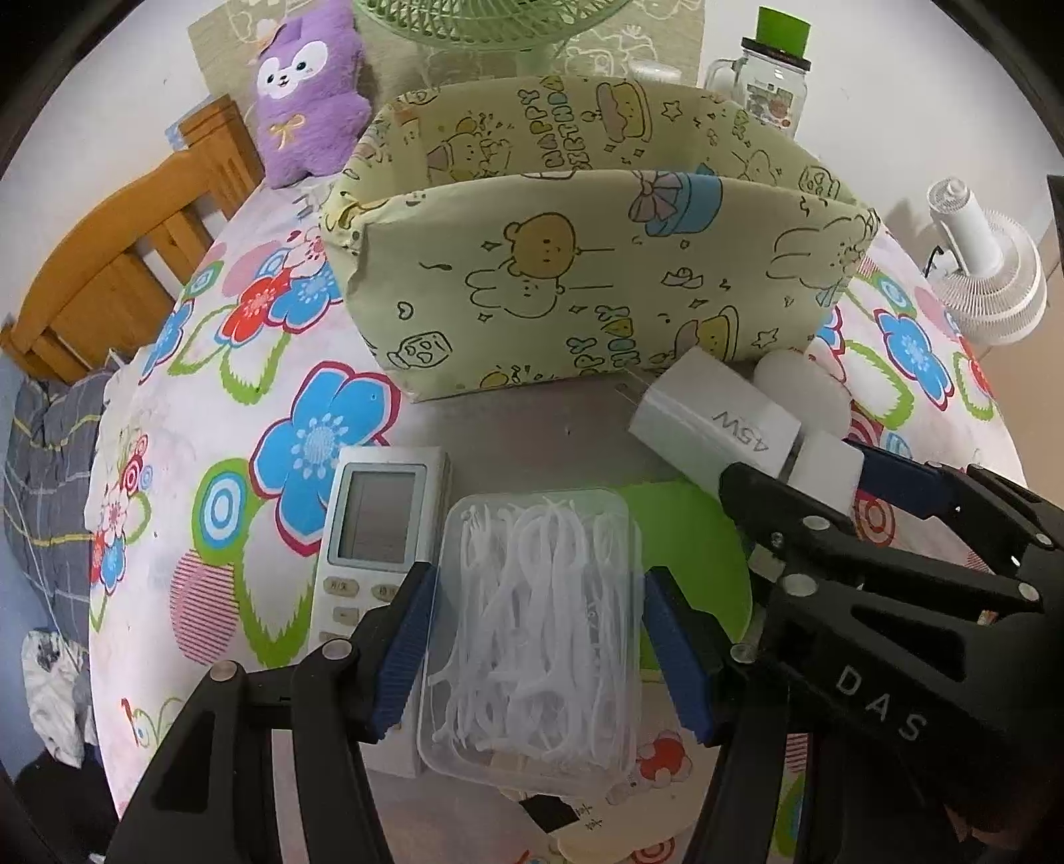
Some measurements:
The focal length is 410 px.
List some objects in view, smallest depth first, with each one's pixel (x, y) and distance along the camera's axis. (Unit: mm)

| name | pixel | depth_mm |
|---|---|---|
| white remote control | [386, 506] | 140 |
| green round object | [684, 530] | 143 |

